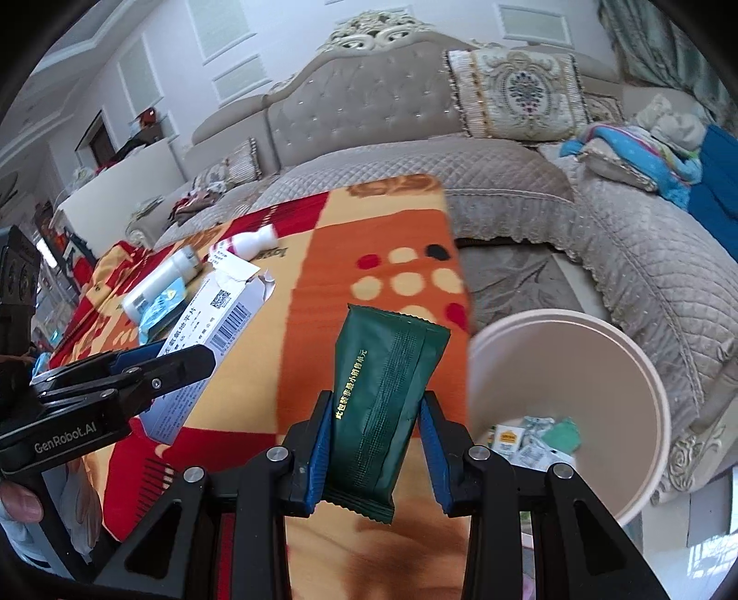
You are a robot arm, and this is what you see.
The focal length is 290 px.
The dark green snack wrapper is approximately 33 mm in width.
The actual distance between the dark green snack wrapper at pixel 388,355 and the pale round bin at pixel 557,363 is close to 328 mm.
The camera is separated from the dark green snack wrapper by 114 mm.
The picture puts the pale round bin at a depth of 328 mm.
